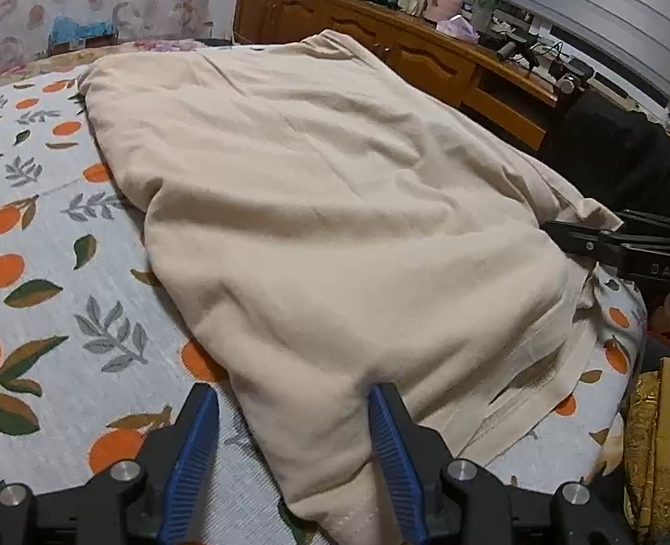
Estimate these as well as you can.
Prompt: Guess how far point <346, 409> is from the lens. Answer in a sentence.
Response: The scene depth at point <346, 409> is 12 centimetres.

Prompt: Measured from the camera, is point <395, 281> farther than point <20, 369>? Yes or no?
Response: yes

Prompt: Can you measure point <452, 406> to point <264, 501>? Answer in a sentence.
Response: A straight line from point <452, 406> to point <264, 501> would be 8 centimetres long.

